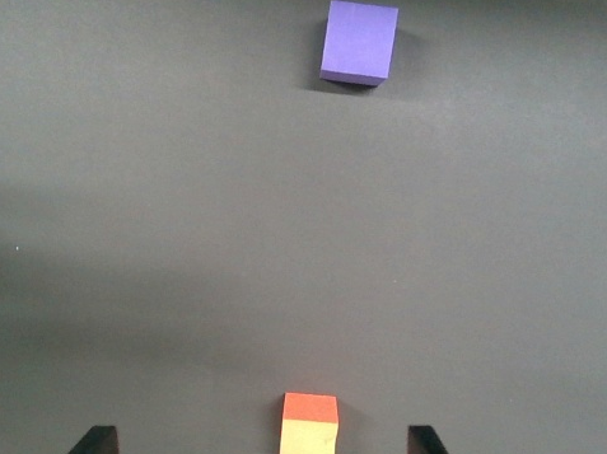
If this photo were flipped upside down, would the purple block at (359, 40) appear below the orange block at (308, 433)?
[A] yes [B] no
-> A
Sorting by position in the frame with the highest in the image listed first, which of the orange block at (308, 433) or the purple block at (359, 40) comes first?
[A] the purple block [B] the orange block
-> A
